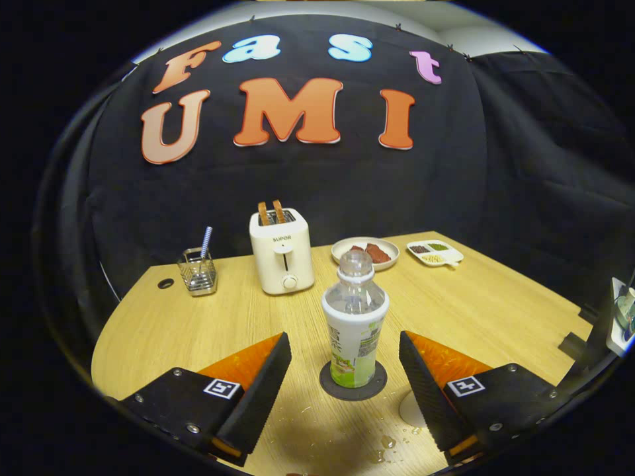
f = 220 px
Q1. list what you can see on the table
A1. A white toaster with bread in it, a wire basket, a plate of food, a small divided dish, a clear bottle in a white cup-like container, and a dark round coaster.

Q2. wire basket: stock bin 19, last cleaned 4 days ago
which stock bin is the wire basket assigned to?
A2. Stock bin 19

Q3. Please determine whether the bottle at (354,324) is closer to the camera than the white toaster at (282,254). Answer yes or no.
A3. Yes

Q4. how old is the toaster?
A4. Can't tell the toaster's age from a photo.

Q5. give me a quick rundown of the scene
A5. A gripper with two orange and black fingers is over a light wooden table set with a toaster, some dishes and a bottle. Behind it hangs a black curtain with colorful letters reading Fast UMI. There are also a few wet spots on the near part of the table.

